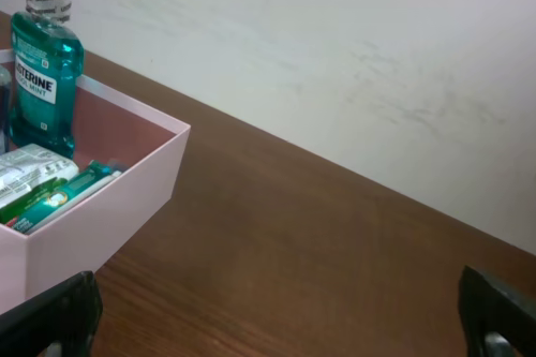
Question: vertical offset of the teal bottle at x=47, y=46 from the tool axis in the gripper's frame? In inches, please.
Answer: It's 1.6 in up.

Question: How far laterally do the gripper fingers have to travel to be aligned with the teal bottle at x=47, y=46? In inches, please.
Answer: Just about 7.4 in to the left.

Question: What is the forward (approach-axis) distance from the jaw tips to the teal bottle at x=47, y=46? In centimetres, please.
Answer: 23.6 cm.

